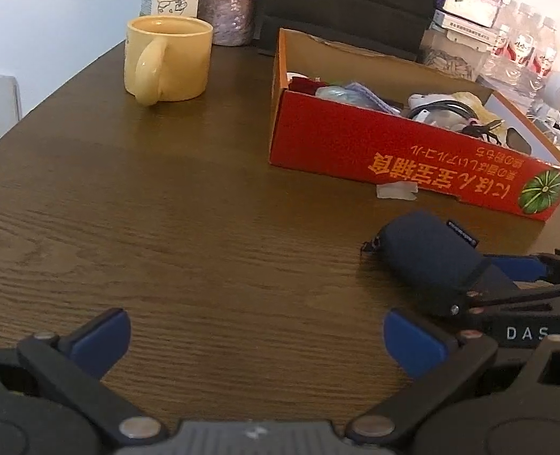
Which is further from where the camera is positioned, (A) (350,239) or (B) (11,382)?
(A) (350,239)

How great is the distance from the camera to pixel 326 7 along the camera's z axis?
552mm

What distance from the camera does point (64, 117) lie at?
0.346 m

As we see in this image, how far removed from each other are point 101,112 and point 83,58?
0.483m

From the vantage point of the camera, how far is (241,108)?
16.60 inches

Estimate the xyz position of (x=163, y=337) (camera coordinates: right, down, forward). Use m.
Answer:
(-0.061, 0.059, 0.200)

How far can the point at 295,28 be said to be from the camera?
576 mm

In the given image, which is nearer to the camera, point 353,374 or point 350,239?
point 353,374

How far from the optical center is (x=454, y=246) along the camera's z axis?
10.16 inches

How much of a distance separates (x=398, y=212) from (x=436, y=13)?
1.327 feet

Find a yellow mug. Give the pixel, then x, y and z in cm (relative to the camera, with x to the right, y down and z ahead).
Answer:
(165,57), at (-11.4, -17.1, 36.4)

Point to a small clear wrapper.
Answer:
(395, 191)

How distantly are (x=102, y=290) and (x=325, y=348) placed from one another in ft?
0.432

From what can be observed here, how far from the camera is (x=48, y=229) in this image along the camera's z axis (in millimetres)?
236

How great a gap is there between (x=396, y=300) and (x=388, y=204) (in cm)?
10.8

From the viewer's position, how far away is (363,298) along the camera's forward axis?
0.251 m

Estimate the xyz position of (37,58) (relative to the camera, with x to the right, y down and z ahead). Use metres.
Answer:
(-0.538, -0.375, 0.709)

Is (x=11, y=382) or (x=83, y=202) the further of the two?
(x=83, y=202)

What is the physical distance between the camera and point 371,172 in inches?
13.64
